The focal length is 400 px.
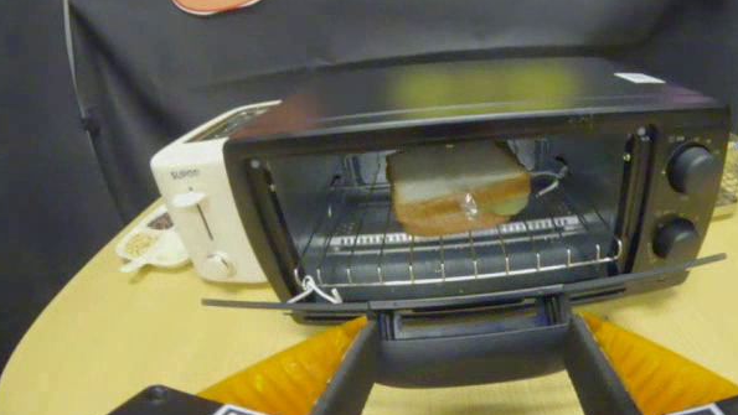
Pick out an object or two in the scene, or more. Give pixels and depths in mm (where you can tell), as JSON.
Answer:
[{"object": "wire rack", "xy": [465, 244]}, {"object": "black toaster oven", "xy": [478, 188]}, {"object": "white pop-up toaster", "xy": [205, 207], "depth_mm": 336}, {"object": "small dish", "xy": [149, 244], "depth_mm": 449}]

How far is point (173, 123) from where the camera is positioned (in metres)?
0.709

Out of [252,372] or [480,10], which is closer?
[252,372]

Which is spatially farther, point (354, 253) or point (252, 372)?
point (354, 253)

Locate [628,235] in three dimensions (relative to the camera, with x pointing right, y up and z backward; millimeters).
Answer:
(172, -26, -229)

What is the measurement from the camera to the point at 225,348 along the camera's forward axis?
0.299 metres

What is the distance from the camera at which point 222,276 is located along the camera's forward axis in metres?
0.368

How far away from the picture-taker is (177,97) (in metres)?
0.684

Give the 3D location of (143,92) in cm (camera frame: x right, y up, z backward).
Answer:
(-48.2, 24.1, -68.4)

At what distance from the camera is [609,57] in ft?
1.820

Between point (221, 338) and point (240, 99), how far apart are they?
516mm

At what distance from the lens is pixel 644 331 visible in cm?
22.8

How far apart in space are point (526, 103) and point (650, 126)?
78mm

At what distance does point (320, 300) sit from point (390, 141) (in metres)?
0.157

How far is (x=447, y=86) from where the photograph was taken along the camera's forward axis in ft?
0.920

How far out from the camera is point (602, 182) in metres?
0.260

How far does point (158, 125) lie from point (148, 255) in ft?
1.344

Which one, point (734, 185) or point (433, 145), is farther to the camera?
point (734, 185)
